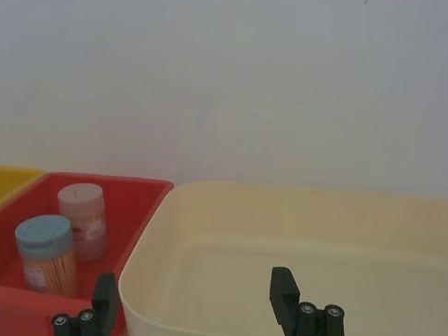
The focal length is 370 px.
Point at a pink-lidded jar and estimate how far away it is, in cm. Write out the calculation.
Location: (82, 198)
Endpoints: (79, 183), (88, 260)
Span in pixels = √((88 − 79)² + (260 − 183)²) = 78 px
Real span ≈ 8.9 cm
Distance from the camera = focal length × real span / span in pixels = 370 × 8.9 / 78 = 42.2 cm
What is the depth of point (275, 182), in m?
0.527
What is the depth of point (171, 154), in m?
0.541
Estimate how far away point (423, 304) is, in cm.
36.4
